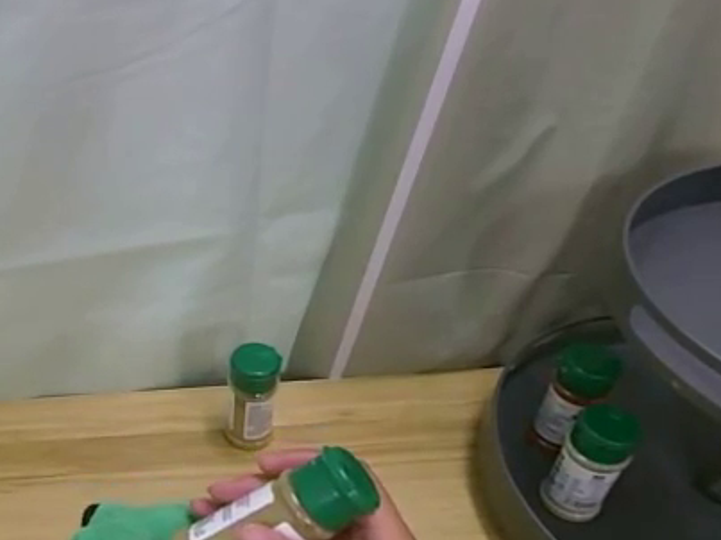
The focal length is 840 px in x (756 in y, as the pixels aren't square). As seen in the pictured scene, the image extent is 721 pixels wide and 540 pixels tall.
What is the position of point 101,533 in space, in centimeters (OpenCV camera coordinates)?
(-12.2, 14.3, 39.7)

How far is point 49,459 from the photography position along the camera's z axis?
0.63 meters

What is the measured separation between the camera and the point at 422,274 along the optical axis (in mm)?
668

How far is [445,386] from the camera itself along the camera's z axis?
2.495 ft

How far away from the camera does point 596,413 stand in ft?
2.00

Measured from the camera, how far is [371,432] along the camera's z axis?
0.70 m

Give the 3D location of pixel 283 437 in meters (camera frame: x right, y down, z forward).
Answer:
(-0.060, 0.147, 0.682)

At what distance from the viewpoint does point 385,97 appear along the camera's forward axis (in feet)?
1.90

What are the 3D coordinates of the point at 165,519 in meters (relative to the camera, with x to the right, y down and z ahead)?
(-0.096, 0.141, 0.423)

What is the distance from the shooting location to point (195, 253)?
2.017 feet

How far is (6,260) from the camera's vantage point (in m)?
0.55

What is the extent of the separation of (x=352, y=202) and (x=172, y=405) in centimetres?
23.7

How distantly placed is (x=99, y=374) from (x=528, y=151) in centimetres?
37.3

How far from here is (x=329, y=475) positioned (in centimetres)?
39.6
